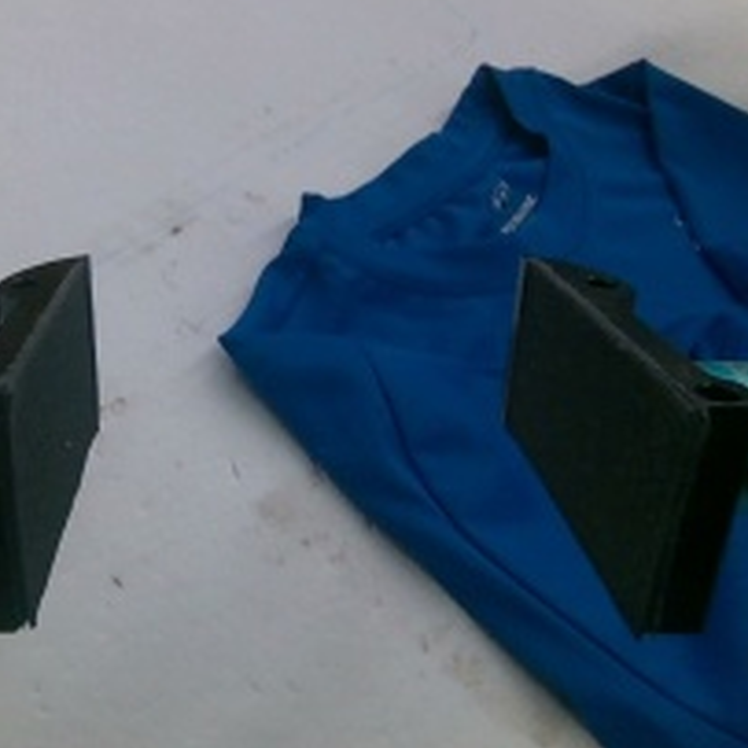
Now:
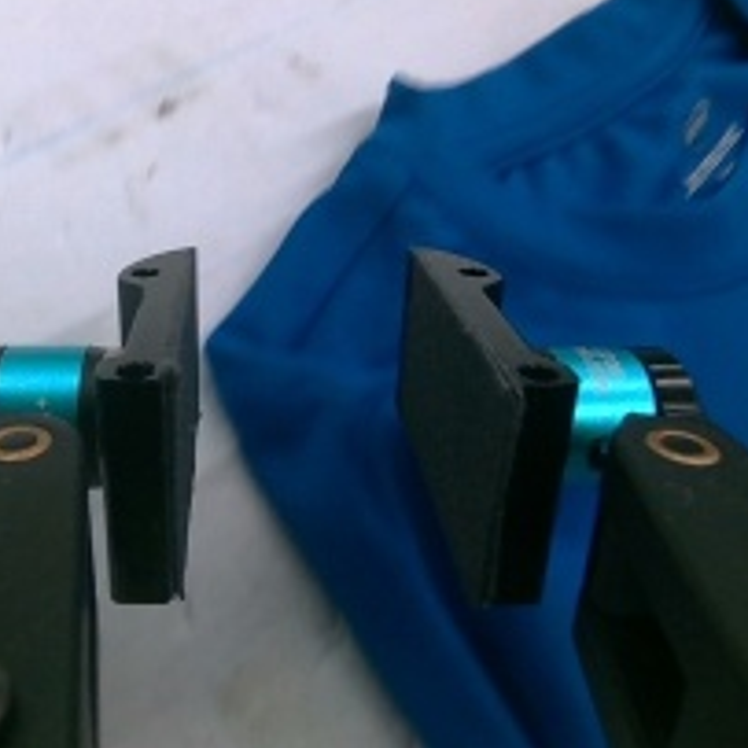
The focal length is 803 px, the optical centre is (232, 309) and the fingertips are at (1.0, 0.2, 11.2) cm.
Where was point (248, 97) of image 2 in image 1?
[223, 218]
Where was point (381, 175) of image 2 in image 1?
[304, 243]
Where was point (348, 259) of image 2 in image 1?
[295, 291]
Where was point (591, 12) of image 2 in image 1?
[423, 142]
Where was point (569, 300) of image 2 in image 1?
[430, 300]
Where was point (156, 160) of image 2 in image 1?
[176, 257]
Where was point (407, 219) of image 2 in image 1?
[324, 264]
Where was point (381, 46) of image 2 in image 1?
[298, 179]
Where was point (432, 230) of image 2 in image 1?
[340, 269]
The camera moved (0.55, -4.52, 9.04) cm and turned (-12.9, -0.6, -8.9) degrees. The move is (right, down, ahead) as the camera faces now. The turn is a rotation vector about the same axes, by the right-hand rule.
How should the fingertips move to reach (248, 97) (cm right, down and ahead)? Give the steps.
Same point in image 1: (223, 218)
Lens distortion: small
With the camera's turn undone = (223, 218) rotated by (12.9, 0.6, 8.9) degrees = (261, 28)
Parallax in y = 28 − 97 = -69 px
Pixels from centre = 28 − 309 = -281 px
Depth = (focal length × move down − pixels from centre × move ahead) / parallax = (803 × (-4.52) − (-281) × 9.04) / (-69) = (-3629.56 − (-2540.24)) / (-69) = -1089.32 / (-69) = 15.8 cm
Right of the camera = (x − centre x) × depth / focal length = (248 − 232) × 15.8 / 803 = 0.3 cm
Down from the camera = (y − centre y) × depth / focal length = (97 − 309) × 15.8 / 803 = -4.2 cm
Offset = (right, down, depth) − fingertips = (0.3, -4.2, 15.8) − (1.0, 0.2, 11.2) = (-0.7, -4.4, 4.6) cm
Would closing now pinch that exact spot? no
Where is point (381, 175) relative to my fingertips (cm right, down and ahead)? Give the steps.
Same point in image 1: (304, 243)
Lens distortion: small
With the camera's turn undone = (304, 243) rotated by (12.9, 0.6, 8.9) degrees = (340, 68)
Parallax in y = 68 − 175 = -107 px
Pixels from centre = 68 − 309 = -241 px
Depth = (focal length × move down − pixels from centre × move ahead) / parallax = (803 × (-4.52) − (-241) × 9.04) / (-107) = (-3629.56 − (-2178.64)) / (-107) = -1450.92 / (-107) = 13.6 cm
Right of the camera = (x − centre x) × depth / focal length = (381 − 232) × 13.6 / 803 = 2.5 cm
Down from the camera = (y − centre y) × depth / focal length = (175 − 309) × 13.6 / 803 = -2.3 cm
Offset = (right, down, depth) − fingertips = (2.5, -2.3, 13.6) − (1.0, 0.2, 11.2) = (1.5, -2.5, 2.4) cm
Would closing now pinch that exact spot? no
